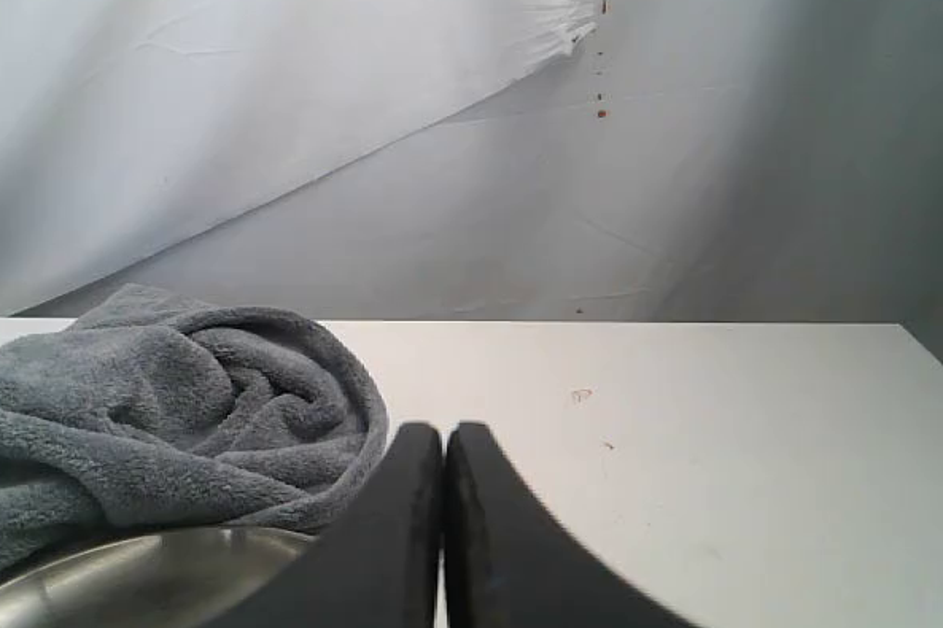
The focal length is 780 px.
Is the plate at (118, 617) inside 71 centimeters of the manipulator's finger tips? Yes
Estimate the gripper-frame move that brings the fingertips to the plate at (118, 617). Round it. The hand-frame displacement from the fingertips to the plate at (118, 617) is 6 inches left, 8 inches down and 8 inches forward.
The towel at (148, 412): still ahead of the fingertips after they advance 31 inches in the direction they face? No
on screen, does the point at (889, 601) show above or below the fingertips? In the camera image, the point at (889, 601) is below the fingertips.
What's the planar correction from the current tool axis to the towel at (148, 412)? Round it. Move the gripper 7 inches left and 6 inches down.
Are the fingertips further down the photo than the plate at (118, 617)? No.
